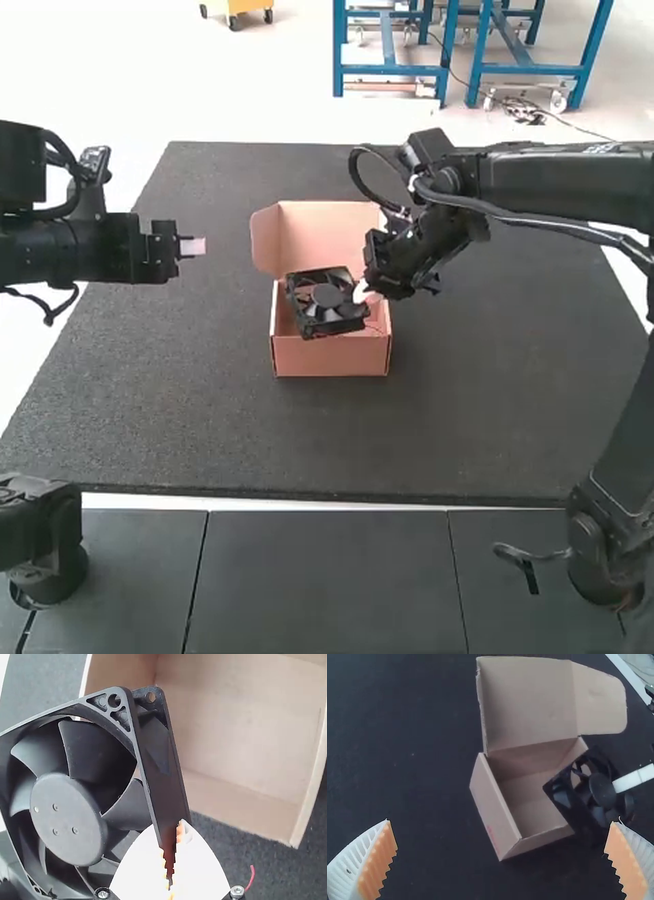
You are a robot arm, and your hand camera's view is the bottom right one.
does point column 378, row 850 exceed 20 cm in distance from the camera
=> No.
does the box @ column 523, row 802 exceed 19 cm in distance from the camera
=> Yes.
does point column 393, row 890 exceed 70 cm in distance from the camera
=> No.
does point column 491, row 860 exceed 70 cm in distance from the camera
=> No.
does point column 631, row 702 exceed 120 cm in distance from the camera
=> No.
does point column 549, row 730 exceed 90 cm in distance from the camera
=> No.
